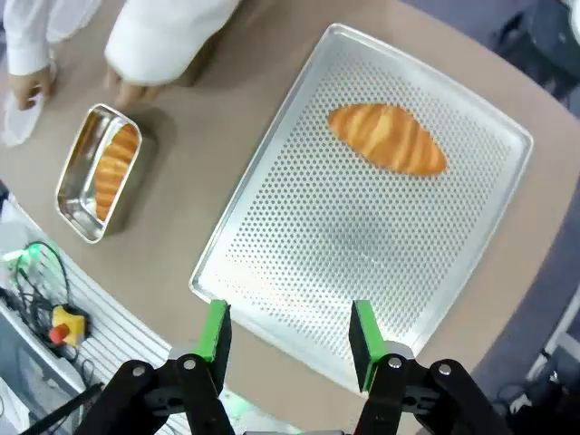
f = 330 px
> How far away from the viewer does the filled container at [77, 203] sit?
18.1 inches from the camera.
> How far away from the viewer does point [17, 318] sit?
27.1 inches from the camera.
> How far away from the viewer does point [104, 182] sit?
16.4 inches from the camera.
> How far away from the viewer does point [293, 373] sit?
16.8 inches from the camera.
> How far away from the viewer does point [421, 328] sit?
15.1 inches from the camera.
